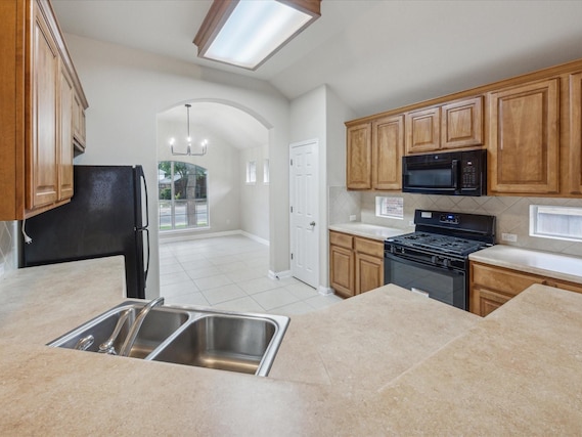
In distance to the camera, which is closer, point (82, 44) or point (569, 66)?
point (569, 66)

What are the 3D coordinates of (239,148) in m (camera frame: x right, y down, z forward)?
(-1.49, -2.02, 8.25)

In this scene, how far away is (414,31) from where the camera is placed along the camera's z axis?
101 inches

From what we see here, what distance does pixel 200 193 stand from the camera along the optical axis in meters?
8.16

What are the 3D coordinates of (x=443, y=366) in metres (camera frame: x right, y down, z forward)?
(0.38, 0.37, 0.70)

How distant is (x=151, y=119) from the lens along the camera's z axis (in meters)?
3.28

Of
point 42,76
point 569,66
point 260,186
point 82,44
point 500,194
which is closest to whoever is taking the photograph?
point 42,76

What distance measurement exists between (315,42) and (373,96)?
100cm

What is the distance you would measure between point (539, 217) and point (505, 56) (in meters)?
1.42

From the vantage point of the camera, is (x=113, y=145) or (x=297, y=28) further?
(x=113, y=145)

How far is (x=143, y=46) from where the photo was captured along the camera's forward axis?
123 inches

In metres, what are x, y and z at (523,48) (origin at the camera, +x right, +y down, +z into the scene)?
(1.88, -1.37, 2.30)

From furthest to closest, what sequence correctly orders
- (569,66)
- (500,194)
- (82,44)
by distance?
(82,44)
(500,194)
(569,66)

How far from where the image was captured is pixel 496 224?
2.74 metres

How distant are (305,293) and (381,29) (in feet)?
10.3

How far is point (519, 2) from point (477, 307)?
230 centimetres

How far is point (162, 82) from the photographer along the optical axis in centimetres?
334

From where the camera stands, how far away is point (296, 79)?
150 inches

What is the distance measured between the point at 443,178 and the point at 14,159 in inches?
119

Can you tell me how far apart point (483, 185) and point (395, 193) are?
4.20 ft

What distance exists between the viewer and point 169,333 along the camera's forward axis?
4.52 feet

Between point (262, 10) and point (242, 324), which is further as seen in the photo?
point (262, 10)

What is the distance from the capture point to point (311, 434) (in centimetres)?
49
